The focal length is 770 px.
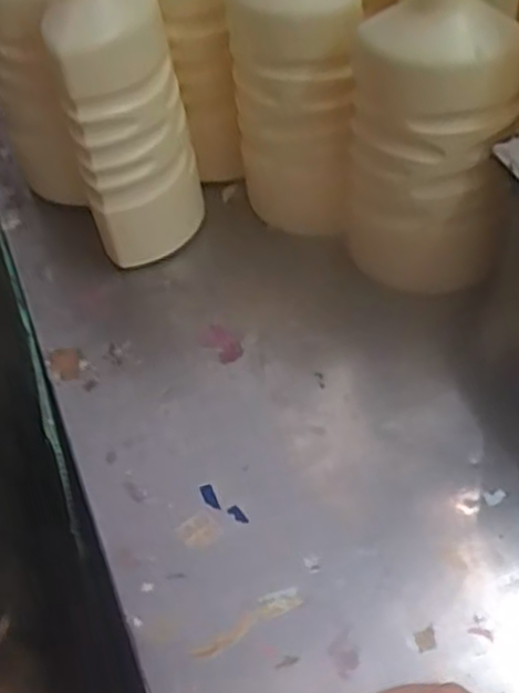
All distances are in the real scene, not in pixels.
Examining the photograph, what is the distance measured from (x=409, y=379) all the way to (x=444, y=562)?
5.47 inches

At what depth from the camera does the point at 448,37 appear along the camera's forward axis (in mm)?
443

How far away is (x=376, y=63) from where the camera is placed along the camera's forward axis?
47.2 cm

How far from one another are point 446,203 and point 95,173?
0.765ft

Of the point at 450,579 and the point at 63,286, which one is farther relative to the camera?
the point at 63,286

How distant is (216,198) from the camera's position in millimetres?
654

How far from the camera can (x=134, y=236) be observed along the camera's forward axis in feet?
1.920

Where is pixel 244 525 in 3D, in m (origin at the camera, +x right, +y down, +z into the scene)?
(-0.009, 0.107, 0.450)

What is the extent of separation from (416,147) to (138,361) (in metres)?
0.231

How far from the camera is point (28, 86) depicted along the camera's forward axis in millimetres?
579

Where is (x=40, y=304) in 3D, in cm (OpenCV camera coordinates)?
(-16.3, -2.8, 59.3)

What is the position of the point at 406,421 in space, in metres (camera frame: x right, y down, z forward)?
(0.096, 0.050, 0.496)

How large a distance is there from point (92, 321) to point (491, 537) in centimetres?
31.5

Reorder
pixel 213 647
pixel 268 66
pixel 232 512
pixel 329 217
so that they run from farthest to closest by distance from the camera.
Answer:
pixel 329 217 → pixel 268 66 → pixel 232 512 → pixel 213 647

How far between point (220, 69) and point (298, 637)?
0.401 meters

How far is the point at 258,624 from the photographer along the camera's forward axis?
408 millimetres

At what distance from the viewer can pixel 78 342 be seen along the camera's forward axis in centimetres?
55.3

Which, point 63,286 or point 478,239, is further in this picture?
point 63,286

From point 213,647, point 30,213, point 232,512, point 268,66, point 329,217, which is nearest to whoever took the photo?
point 213,647

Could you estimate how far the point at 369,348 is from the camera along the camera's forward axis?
53.7cm

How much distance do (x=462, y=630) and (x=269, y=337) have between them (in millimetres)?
244

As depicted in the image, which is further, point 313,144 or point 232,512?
point 313,144

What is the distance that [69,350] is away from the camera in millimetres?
546
